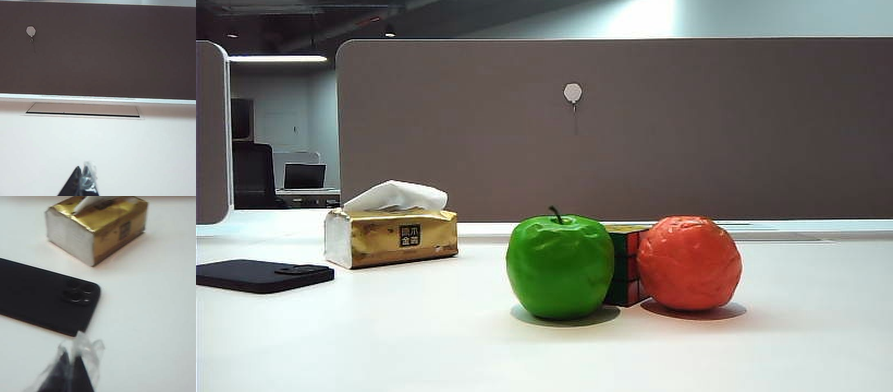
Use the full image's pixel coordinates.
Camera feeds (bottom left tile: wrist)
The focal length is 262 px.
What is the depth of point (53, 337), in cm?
28.3
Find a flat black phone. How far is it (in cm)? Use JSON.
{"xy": [28, 294], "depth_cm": 31.6}
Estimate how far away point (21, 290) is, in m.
0.32
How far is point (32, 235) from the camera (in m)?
0.43
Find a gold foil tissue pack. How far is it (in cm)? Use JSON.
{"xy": [97, 226], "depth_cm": 35.2}
